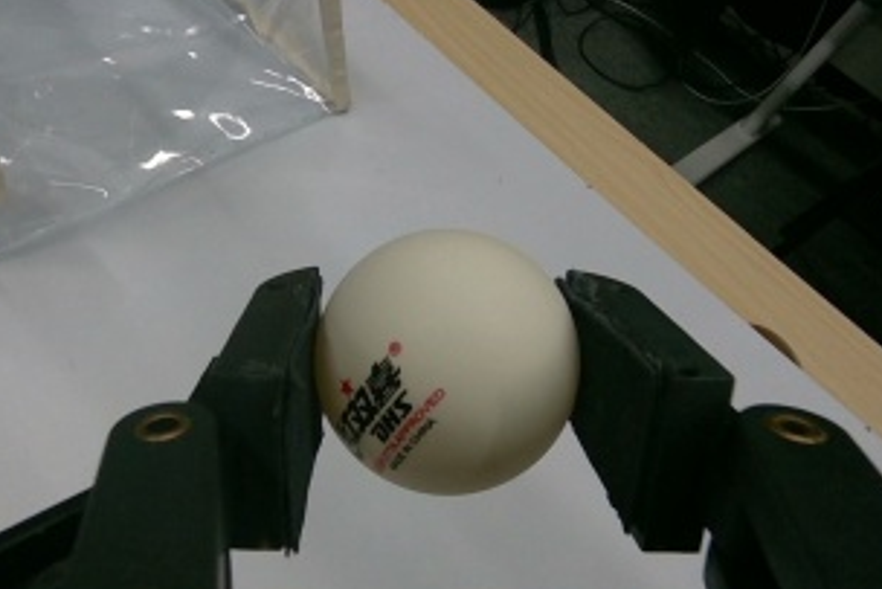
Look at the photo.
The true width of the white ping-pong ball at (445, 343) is 34 mm.
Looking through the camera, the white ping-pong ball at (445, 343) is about 75 mm away.
